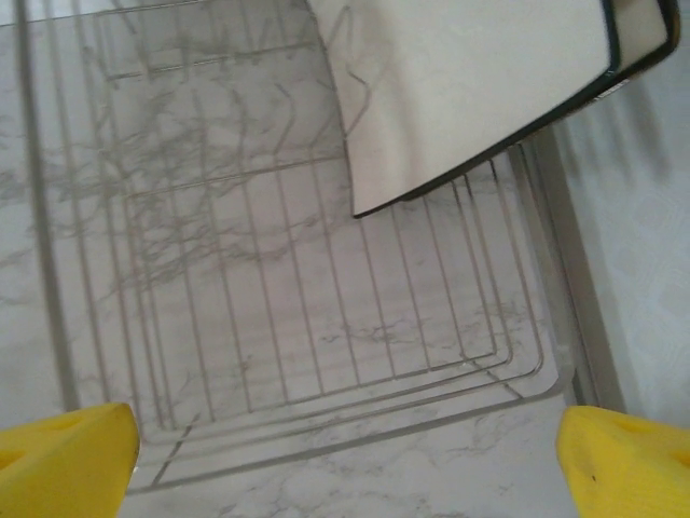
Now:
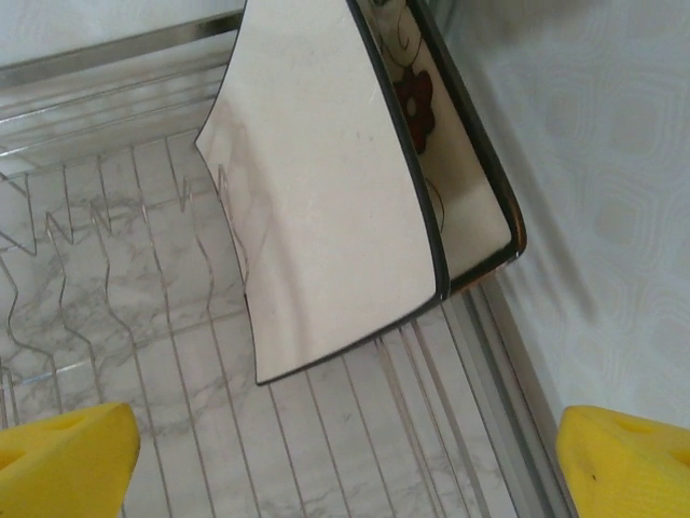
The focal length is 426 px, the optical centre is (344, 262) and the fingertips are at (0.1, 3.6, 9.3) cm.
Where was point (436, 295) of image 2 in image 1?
[607, 71]
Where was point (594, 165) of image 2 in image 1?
out of view
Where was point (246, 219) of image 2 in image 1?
[359, 65]
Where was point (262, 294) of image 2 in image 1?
[367, 135]
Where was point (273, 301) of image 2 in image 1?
[379, 140]
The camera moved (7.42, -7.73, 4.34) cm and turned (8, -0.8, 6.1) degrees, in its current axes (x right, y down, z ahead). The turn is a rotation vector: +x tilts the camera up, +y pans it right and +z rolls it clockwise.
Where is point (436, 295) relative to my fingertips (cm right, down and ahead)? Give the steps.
Match in image 1: (607, 71)
Lens distortion: small
With the camera's turn undone = (607, 71) rotated by (-8, 0.8, -6.1) degrees = (583, 112)
Parallax in y = 112 - 295 = -183 px
Pixels from centre = 112 - 262 = -150 px
Depth = (focal length · move down - pixels from centre · move ahead) / parallax = (426 · (-7.73) - (-150) · 4.34) / (-183) = (-3292.98 - (-651)) / (-183) = -2641.98 / (-183) = 14.4 cm
Right of the camera = (x - centre x) · depth / focal length = (436 - 344) · 14.4 / 426 = 3.1 cm
Down from the camera = (y - centre y) · depth / focal length = (295 - 262) · 14.4 / 426 = 1.1 cm
From the fingertips = (right, down, depth) - fingertips = (3.1, 1.1, 14.4) - (0.1, 3.6, 9.3) = (3.0, -2.5, 5.1) cm
Would the fingertips close on that exact spot? no
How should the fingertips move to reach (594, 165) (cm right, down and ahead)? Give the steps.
Match in image 1: out of view, so can't triangulate
Estimated depth ≈ 22.8 cm
Right of the camera = (x - centre x) · depth / focal length = (594 - 344) · 22.8 / 426 = 13.4 cm
Down from the camera = (y - centre y) · depth / focal length = (165 - 262) · 22.8 / 426 = -5.2 cm
From the fingertips = (right, down, depth) - fingertips = (13.4, -5.2, 22.8) - (0.1, 3.6, 9.3) = (13.3, -8.8, 13.5) cm
Would the fingertips close on that exact spot? no
